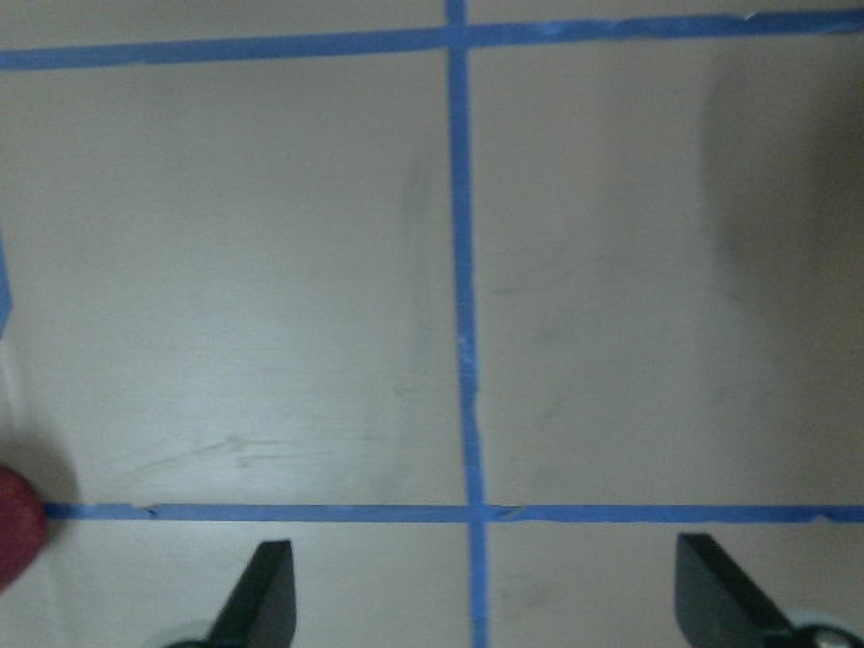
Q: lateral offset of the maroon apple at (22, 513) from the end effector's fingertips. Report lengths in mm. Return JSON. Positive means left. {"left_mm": 236}
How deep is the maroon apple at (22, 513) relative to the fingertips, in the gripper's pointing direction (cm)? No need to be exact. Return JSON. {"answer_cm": 17}
